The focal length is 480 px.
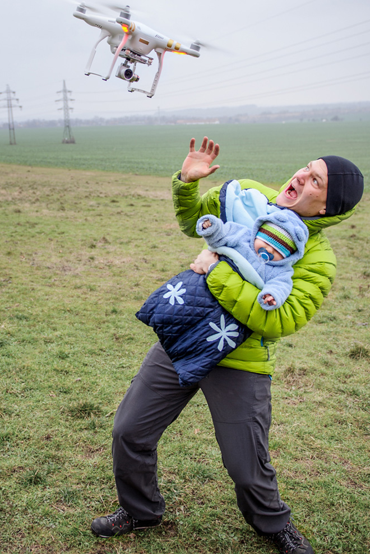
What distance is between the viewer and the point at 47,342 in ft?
18.2

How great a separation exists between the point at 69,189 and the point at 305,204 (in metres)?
17.0

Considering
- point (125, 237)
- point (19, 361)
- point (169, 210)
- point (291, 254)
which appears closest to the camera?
point (291, 254)

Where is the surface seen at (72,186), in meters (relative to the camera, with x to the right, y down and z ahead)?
(-4.57, -3.65, 19.35)

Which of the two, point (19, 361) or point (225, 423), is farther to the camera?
point (19, 361)

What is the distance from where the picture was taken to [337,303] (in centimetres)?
708

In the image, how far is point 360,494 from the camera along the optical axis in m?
3.33

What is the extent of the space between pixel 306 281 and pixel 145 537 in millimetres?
1854

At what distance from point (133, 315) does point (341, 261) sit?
477 cm

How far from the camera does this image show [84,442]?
3.80 meters

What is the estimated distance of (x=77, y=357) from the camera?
521cm

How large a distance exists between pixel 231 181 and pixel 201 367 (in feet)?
3.28

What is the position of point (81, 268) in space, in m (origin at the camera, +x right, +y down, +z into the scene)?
(-1.82, -0.16, 8.42)

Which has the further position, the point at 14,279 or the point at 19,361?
the point at 14,279

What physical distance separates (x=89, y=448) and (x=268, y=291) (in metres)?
2.28

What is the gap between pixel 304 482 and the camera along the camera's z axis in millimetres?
3438

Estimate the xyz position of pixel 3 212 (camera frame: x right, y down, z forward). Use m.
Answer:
(-4.91, -1.75, 12.94)

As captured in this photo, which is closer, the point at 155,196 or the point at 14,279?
the point at 14,279

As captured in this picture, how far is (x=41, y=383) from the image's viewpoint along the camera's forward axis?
182 inches

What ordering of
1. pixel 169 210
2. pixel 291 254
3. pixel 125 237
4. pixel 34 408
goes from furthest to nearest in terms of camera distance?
1. pixel 169 210
2. pixel 125 237
3. pixel 34 408
4. pixel 291 254

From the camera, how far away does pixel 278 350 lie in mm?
5621

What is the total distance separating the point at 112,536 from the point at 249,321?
65.0 inches

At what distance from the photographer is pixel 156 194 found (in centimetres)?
1729
